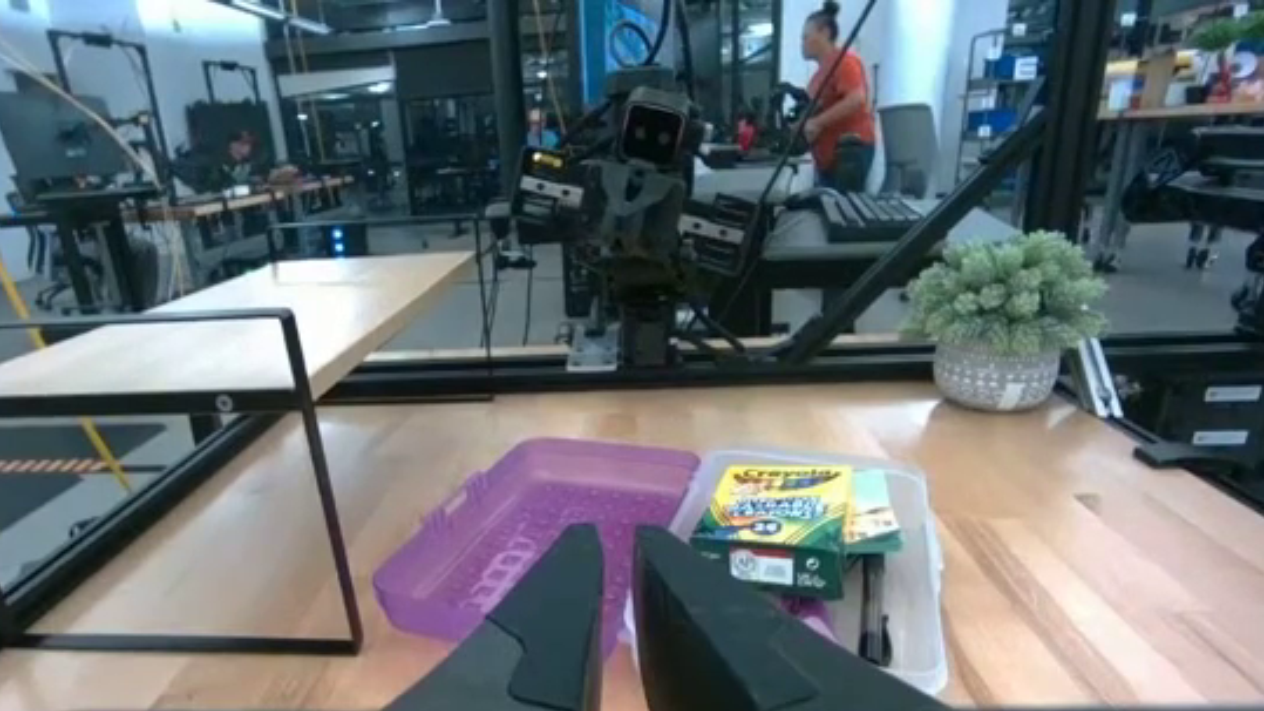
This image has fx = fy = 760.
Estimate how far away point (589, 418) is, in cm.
68.3
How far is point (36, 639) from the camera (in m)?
0.413
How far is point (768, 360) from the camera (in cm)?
73.6
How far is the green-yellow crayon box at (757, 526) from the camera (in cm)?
36.7
